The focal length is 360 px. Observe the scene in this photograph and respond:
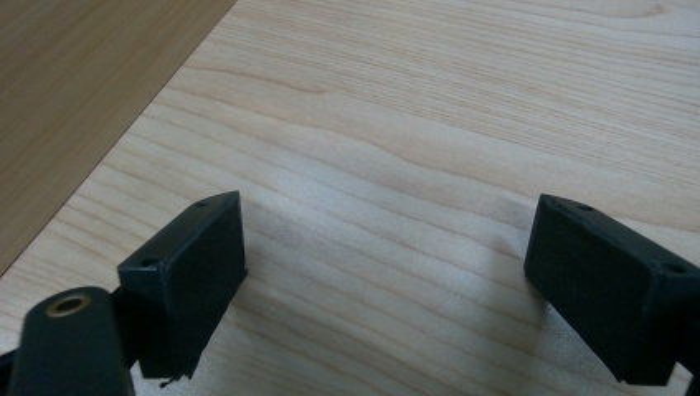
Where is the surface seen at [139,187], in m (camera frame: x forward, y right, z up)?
(0.125, -0.073, 0.004)

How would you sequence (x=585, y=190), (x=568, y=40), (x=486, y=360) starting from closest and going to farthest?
(x=486, y=360) → (x=585, y=190) → (x=568, y=40)

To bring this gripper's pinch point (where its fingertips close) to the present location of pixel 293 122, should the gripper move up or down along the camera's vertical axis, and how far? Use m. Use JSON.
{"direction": "up", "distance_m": 0.035}

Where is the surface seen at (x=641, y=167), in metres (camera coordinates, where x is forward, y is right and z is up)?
(0.120, 0.099, 0.010)

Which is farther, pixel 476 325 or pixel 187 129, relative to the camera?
pixel 187 129

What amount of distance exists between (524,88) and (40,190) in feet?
0.58

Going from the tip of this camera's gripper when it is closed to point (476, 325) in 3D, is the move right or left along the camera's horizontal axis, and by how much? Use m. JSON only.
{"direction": "right", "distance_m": 0.026}

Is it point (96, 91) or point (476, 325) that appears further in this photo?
point (96, 91)

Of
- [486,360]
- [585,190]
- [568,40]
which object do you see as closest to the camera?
[486,360]

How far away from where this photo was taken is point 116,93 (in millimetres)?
132

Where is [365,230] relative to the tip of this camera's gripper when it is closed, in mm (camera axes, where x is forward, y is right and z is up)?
(2, -4, -4)

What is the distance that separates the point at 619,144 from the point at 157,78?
0.18 m

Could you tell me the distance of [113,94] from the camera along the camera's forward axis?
5.17 inches

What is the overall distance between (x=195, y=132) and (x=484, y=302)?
0.379 feet

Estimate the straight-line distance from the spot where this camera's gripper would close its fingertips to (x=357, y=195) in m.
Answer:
0.01

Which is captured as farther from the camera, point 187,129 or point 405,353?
point 187,129

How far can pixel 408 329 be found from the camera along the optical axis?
0.10m

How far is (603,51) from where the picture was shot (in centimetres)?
14.5

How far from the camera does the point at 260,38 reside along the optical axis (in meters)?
0.16

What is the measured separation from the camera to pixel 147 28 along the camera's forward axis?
0.14 m

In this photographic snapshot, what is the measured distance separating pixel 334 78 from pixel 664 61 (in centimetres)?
13.1

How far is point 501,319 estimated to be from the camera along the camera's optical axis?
0.328 ft

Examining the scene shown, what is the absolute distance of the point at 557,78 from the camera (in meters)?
0.14

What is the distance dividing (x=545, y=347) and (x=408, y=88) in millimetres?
99

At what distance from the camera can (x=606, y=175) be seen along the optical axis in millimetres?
120

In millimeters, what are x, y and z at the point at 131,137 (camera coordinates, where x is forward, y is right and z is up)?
(135, -82, 23)
